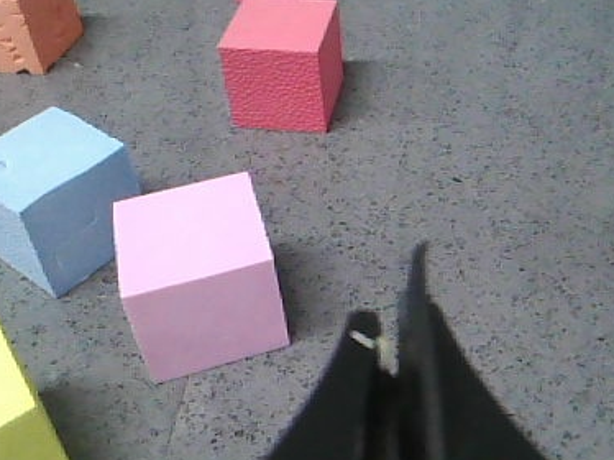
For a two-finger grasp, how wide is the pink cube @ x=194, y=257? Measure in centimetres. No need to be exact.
6 centimetres
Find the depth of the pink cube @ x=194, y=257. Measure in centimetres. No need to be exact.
34 centimetres
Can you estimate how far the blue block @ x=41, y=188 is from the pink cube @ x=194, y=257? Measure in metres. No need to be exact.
0.09 metres
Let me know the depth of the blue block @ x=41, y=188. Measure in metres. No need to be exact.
0.38 metres
